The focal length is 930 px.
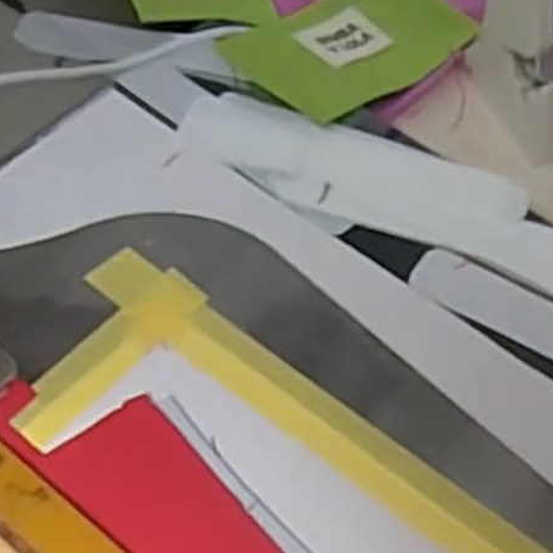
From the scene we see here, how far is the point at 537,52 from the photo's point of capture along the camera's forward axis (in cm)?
44.1

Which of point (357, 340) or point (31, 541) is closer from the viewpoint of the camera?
point (31, 541)

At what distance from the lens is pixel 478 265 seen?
418mm

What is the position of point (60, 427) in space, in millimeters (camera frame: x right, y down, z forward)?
(-85, 62, 384)

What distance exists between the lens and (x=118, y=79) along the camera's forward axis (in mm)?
500

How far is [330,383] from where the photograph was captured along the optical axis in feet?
1.268

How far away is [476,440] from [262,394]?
0.295ft

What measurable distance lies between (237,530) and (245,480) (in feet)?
0.068

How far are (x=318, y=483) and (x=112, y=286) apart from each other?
0.132m

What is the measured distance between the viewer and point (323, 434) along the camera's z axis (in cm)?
37.2

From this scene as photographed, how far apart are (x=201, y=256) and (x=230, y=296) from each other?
26 mm

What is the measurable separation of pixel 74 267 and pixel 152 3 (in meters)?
0.185

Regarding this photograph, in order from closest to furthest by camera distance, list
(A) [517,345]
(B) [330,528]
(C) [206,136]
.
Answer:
(B) [330,528]
(A) [517,345]
(C) [206,136]

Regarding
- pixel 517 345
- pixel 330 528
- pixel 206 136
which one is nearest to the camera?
pixel 330 528

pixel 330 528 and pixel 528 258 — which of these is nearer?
pixel 330 528

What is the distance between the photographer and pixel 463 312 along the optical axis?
0.404 metres

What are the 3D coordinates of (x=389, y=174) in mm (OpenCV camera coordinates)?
(56, -49, 453)

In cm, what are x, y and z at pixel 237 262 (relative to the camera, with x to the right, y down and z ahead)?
(-1.7, -0.5, 42.6)

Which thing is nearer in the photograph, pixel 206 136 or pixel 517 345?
pixel 517 345

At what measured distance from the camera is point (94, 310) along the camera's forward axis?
419mm

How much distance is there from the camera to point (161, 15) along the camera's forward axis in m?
0.528

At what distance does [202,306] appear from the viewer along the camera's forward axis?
1.357ft

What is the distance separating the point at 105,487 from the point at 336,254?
14.5 cm
